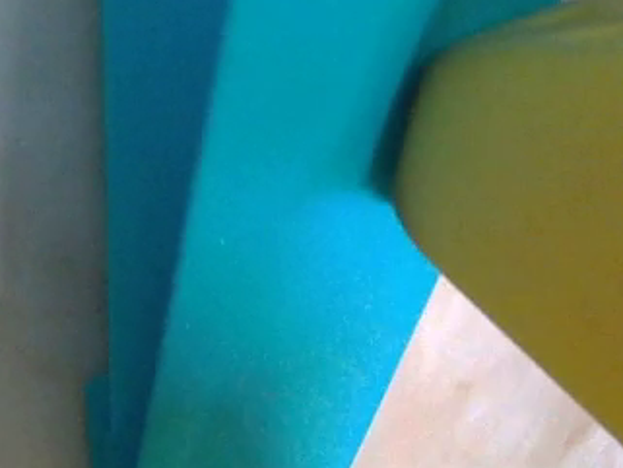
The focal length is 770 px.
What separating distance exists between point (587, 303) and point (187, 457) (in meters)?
0.038

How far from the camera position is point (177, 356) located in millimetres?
63

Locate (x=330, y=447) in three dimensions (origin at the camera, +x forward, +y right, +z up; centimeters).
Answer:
(8.5, 0.2, -2.4)

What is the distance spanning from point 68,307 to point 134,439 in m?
0.014

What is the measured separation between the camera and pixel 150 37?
0.173 ft

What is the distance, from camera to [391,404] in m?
0.097

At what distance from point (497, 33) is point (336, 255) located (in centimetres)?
2.3

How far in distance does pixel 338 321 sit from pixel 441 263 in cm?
1.8

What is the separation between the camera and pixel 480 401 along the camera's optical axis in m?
0.115

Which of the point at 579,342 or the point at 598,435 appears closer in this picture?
the point at 579,342

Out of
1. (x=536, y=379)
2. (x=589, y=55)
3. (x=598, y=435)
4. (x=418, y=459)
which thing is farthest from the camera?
(x=598, y=435)

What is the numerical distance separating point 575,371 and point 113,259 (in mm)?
35

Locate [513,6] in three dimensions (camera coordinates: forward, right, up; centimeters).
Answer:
(7.2, 1.8, 2.0)

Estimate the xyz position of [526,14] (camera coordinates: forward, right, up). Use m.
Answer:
(0.072, 0.019, 0.020)

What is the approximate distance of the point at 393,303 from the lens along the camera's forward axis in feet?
0.267

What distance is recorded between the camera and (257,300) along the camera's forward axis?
0.067 m

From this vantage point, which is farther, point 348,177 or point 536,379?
point 536,379

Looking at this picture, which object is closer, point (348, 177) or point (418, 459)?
point (348, 177)

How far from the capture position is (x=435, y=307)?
0.318 ft

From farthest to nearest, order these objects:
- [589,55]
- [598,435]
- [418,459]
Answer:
[598,435] > [418,459] > [589,55]

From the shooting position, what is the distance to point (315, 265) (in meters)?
0.070

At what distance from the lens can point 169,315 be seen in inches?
2.41
